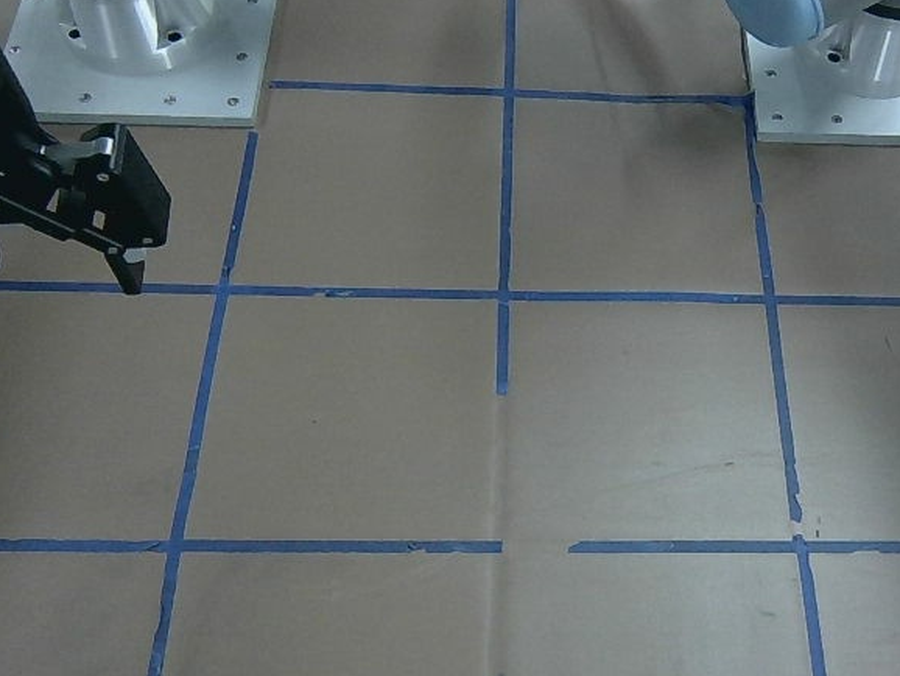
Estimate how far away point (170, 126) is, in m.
1.04
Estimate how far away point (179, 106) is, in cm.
105.0
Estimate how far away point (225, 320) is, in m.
0.95
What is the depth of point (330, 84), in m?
1.09
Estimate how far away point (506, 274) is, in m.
0.98
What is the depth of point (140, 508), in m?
0.86
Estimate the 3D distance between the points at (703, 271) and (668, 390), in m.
0.13
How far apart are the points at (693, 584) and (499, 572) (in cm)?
15.1
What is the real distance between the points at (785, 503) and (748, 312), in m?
0.19
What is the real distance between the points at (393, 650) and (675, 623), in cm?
21.3
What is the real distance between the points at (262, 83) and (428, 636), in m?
0.59
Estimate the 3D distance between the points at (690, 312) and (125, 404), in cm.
48.9
